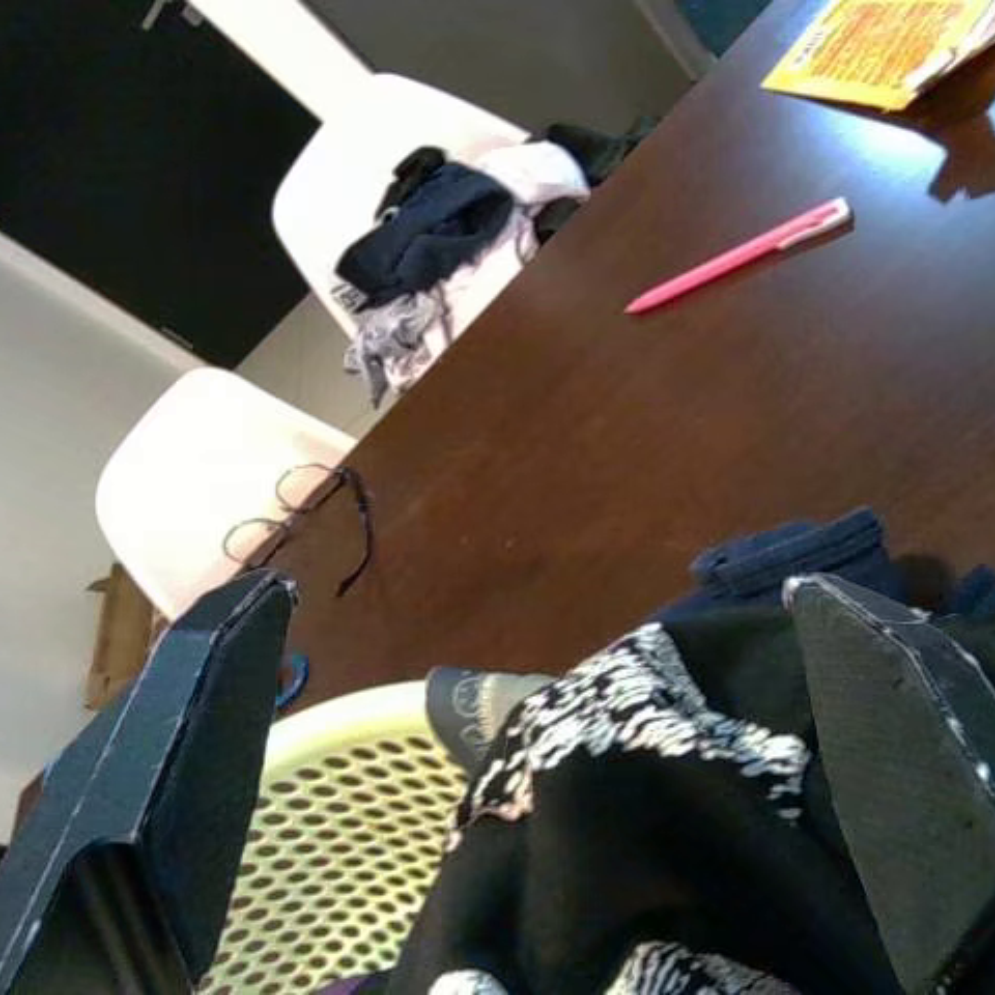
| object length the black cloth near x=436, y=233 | 19.0 centimetres |
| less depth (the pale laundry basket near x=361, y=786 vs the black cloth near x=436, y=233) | the pale laundry basket |
